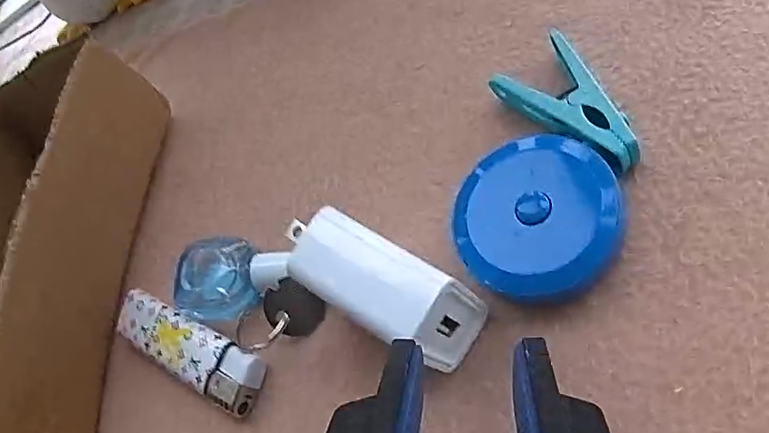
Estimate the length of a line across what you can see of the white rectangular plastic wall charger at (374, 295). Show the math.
Real size ≈ 2.2 cm
Edges: (358, 323), (403, 249)
Size in the image = √((403 − 358)² + (323 − 249)²) = 87 px
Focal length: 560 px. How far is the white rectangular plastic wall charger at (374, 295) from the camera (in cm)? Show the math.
Distance = focal length × real size / size in the image = 560 × 2.2 / 87 = 14.2 cm
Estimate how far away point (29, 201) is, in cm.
17.0
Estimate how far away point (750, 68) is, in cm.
16.6
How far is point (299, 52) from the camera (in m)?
0.24
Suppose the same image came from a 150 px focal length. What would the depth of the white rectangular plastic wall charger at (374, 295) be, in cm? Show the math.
Distance = focal length × real size / size in the image = 150 × 2.2 / 87 = 3.8 cm
